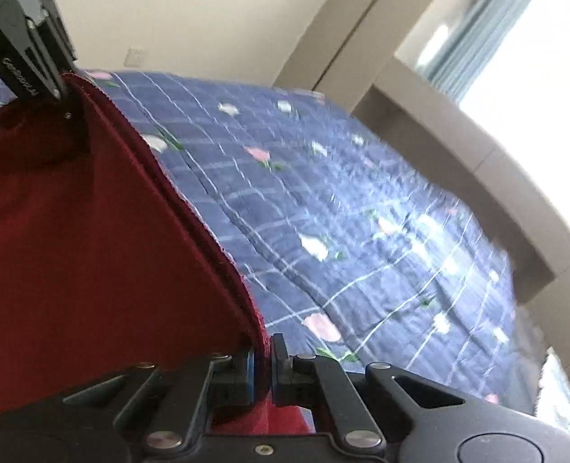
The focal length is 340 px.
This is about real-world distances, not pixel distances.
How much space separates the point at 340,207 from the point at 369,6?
1550mm

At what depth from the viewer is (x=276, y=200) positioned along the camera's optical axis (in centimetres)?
56.1

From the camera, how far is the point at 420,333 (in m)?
0.494

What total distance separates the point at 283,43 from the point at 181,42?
0.691m

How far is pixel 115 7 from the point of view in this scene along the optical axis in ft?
3.357

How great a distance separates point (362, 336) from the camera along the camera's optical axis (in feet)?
1.373

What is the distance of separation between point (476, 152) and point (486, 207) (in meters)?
0.304

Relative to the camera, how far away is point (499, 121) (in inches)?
71.41

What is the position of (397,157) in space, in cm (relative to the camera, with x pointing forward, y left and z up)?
(125.4, -43.9, 29.1)

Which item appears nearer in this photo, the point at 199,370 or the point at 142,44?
the point at 199,370

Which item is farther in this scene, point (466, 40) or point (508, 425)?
point (466, 40)

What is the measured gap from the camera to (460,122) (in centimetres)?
146.4

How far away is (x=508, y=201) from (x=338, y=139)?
1008 millimetres

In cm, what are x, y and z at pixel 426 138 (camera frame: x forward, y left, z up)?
(173.5, -79.2, 52.7)

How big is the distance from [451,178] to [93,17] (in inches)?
73.38

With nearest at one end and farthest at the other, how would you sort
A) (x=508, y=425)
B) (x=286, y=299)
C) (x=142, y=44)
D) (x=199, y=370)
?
1. (x=508, y=425)
2. (x=199, y=370)
3. (x=286, y=299)
4. (x=142, y=44)

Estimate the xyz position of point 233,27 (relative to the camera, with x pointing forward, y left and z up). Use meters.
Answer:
(1.511, 0.249, 1.062)

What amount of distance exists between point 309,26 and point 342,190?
157.2 cm

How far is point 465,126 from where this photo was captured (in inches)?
57.04

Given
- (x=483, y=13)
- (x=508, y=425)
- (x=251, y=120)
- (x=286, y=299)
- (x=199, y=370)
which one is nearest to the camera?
(x=508, y=425)

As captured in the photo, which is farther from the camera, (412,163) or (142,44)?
(412,163)

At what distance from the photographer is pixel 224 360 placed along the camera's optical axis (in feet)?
0.313

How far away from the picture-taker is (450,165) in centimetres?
165.5
